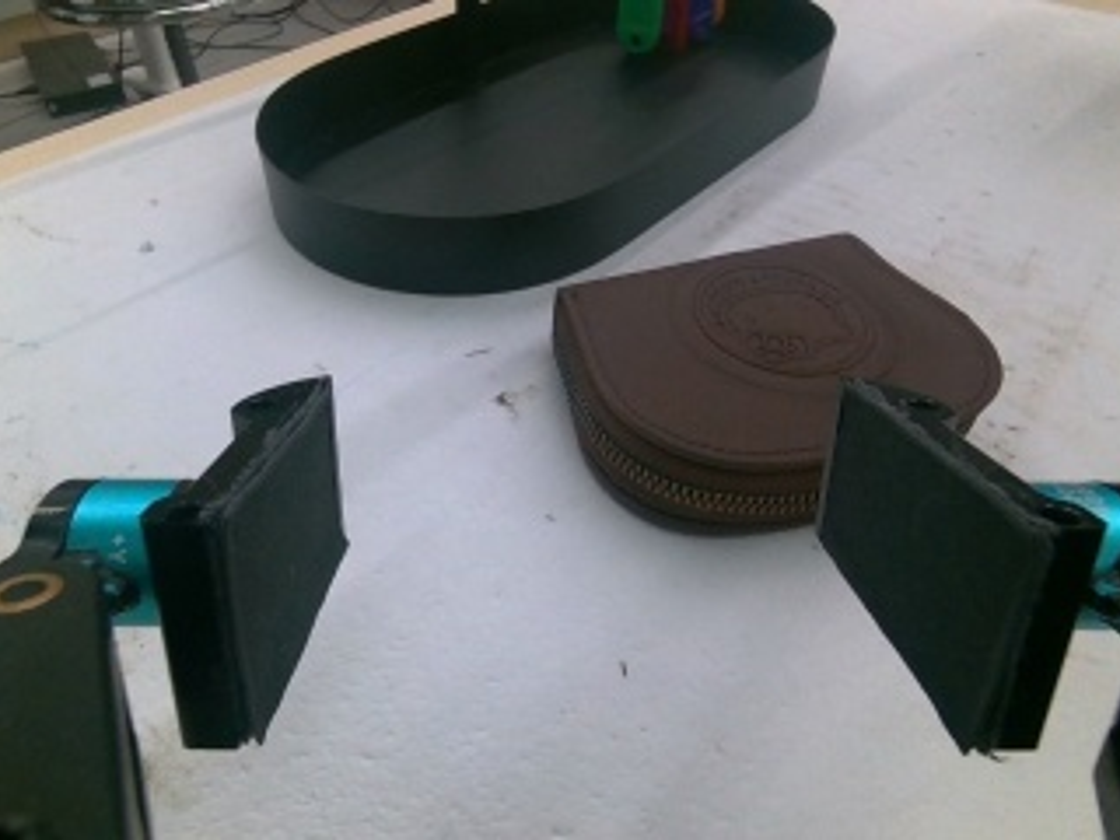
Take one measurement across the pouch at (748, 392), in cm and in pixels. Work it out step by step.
Actual size ≈ 11.0 cm
Opposite edges: (575, 426), (991, 345)
Size in the image = sqrt((991 - 575)^2 + (426 - 345)^2) = 424 px
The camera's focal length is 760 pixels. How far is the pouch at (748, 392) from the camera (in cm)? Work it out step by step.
Depth = focal length * actual size / size in the image = 760 * 11.0 / 424 = 19.7 cm
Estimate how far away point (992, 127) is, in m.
0.34
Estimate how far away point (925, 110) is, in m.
0.36
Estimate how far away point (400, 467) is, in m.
0.20
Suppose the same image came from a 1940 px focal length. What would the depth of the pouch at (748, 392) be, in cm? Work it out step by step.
Depth = focal length * actual size / size in the image = 1940 * 11.0 / 424 = 50.3 cm
